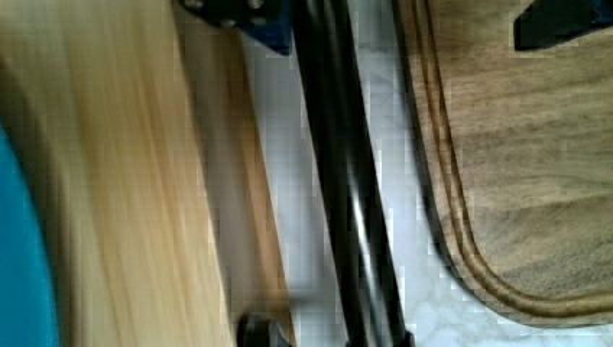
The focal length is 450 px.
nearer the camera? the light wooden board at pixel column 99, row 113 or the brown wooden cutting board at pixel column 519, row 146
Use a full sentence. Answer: Looking at the light wooden board at pixel column 99, row 113 and the brown wooden cutting board at pixel column 519, row 146, the camera sits closer to the light wooden board.
